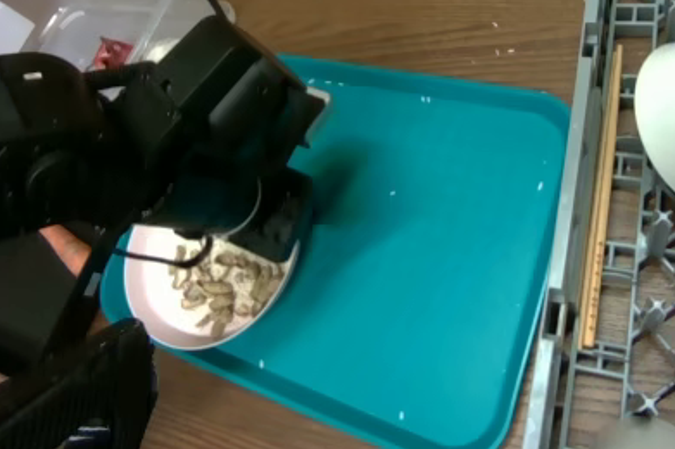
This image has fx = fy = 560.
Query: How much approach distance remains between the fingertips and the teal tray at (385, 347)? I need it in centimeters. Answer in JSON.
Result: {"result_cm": 26.4}
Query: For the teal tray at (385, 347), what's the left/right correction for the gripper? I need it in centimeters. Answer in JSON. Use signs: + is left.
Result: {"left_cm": 2.7}
